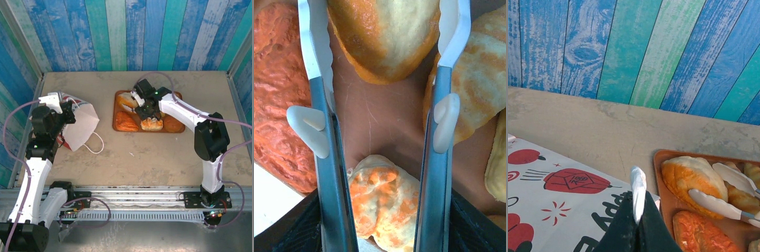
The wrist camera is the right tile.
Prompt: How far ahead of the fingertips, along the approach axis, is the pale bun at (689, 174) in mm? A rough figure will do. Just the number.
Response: 263

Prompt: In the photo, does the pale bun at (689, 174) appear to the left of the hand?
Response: No.

